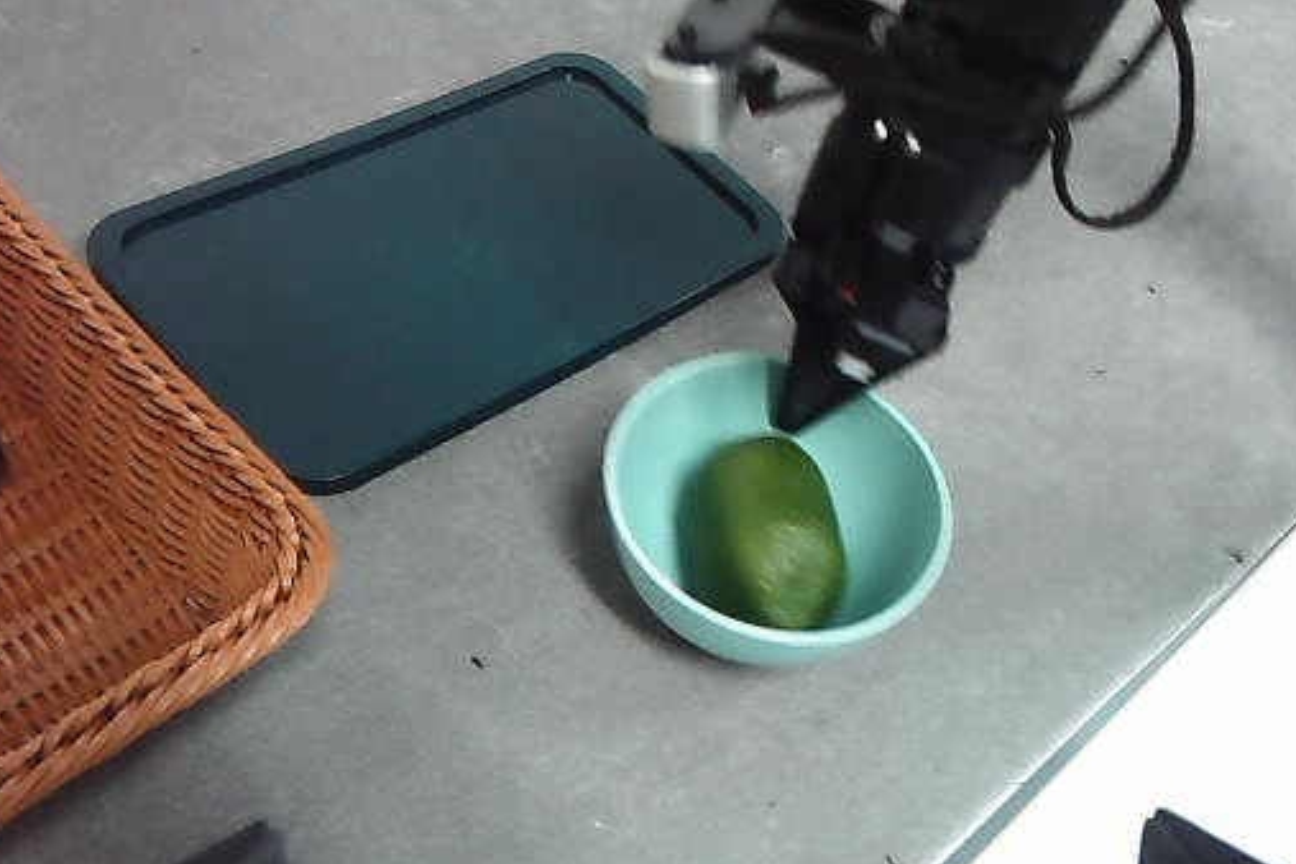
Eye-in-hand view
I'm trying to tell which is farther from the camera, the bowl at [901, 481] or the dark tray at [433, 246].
The dark tray.

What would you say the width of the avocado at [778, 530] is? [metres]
0.056 metres.

